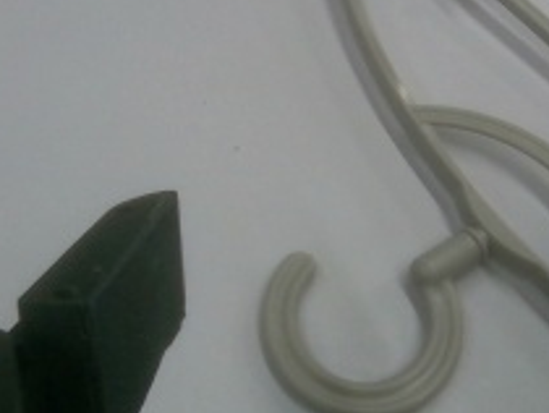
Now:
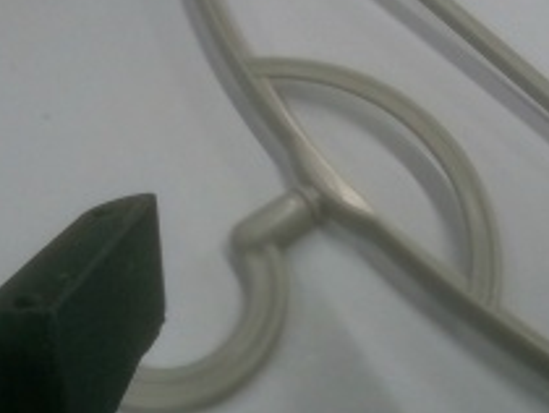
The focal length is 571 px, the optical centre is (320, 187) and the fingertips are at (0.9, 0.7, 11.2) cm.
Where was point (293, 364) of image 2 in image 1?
[469, 387]
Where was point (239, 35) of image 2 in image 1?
[400, 82]
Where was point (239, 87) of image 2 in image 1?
[403, 131]
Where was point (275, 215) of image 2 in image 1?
[450, 254]
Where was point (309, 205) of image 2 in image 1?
[480, 246]
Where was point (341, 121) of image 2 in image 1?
[496, 169]
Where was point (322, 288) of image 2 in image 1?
[488, 321]
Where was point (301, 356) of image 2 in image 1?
[476, 381]
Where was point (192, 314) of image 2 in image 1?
[376, 336]
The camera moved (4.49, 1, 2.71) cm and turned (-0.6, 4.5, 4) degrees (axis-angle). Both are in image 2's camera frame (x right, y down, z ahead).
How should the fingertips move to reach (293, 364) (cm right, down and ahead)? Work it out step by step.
Match in image 1: (469, 387)
Lens distortion: small
Without the rotation = (469, 387) rotated by (0.6, -4.5, -4) degrees = (435, 368)
Parallax in x = 435 - 293 = 142 px
Pixels from centre = 435 - 320 = 115 px
Depth = (focal length * move right - pixels from centre * move ahead) / parallax = (571 * 4.49 - 115 * 2.71) / 142 = (2563.79 - 311.65) / 142 = 2252.14 / 142 = 15.9 cm
Right of the camera = (x - centre x) * depth / focal length = (293 - 320) * 15.9 / 571 = -0.8 cm
Down from the camera = (y - centre y) * depth / focal length = (364 - 187) * 15.9 / 571 = 4.9 cm
Offset = (right, down, depth) - fingertips = (-0.8, 4.9, 15.9) - (0.9, 0.7, 11.2) = (-1.7, 4.2, 4.7) cm
Between the fingers? no
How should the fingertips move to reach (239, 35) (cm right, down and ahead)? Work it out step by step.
Match in image 1: (400, 82)
Lens distortion: small
Without the rotation = (400, 82) rotated by (0.6, -4.5, -4) degrees = (347, 73)
Parallax in x = 347 - 239 = 108 px
Pixels from centre = 347 - 320 = 27 px
Depth = (focal length * move right - pixels from centre * move ahead) / parallax = (571 * 4.49 - 27 * 2.71) / 108 = (2563.79 - 73.17) / 108 = 2490.62 / 108 = 23.1 cm
Right of the camera = (x - centre x) * depth / focal length = (239 - 320) * 23.1 / 571 = -3.3 cm
Down from the camera = (y - centre y) * depth / focal length = (35 - 187) * 23.1 / 571 = -6.1 cm
Offset = (right, down, depth) - fingertips = (-3.3, -6.1, 23.1) - (0.9, 0.7, 11.2) = (-4.2, -6.8, 11.9) cm
Between the fingers? no
